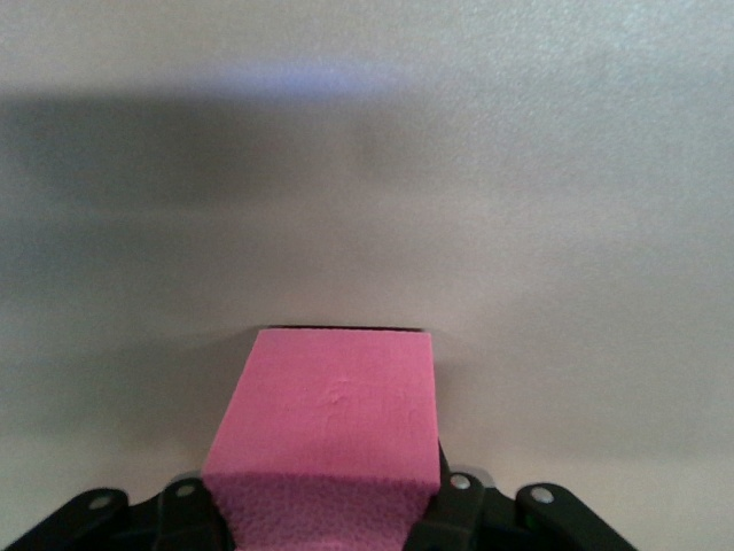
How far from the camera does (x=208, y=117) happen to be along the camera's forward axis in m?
0.131

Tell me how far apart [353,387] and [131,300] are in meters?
0.089

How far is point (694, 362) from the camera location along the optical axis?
159 mm

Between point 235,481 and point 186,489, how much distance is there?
0.059 feet

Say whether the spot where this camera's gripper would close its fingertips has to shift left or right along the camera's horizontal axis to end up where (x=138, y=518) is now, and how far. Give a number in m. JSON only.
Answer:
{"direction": "left", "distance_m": 0.045}

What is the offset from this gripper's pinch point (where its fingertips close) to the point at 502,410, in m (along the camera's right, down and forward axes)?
(0.062, -0.008, 0.007)

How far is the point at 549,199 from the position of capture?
138 mm

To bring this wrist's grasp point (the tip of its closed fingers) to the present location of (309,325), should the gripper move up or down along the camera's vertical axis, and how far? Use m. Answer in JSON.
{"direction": "up", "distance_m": 0.043}

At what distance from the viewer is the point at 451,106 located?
12.8cm

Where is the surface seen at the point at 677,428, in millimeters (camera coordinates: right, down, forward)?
(120, 59, 172)

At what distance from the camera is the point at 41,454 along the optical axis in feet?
0.621

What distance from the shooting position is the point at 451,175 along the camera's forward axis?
136 millimetres

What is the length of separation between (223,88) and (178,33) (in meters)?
0.018

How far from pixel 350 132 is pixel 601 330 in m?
0.109

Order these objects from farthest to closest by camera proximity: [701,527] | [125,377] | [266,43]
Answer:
[701,527] > [125,377] > [266,43]

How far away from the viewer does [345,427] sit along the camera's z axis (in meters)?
0.115

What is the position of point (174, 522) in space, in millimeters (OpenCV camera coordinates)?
(-43, 54, 96)

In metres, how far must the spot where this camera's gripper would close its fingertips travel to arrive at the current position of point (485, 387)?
0.058

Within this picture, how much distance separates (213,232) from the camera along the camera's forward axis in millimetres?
146

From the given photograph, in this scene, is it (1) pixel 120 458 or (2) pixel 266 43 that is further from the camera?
(1) pixel 120 458

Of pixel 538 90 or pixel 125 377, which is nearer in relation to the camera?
pixel 538 90

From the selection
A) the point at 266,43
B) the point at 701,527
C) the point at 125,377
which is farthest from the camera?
the point at 701,527

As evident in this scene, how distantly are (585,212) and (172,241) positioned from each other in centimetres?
13.4

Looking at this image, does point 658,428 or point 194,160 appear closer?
point 194,160

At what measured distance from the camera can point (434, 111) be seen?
12.8 cm

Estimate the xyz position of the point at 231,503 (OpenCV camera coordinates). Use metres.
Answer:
(-0.034, 0.055, 0.107)

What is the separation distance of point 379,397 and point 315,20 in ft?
0.345
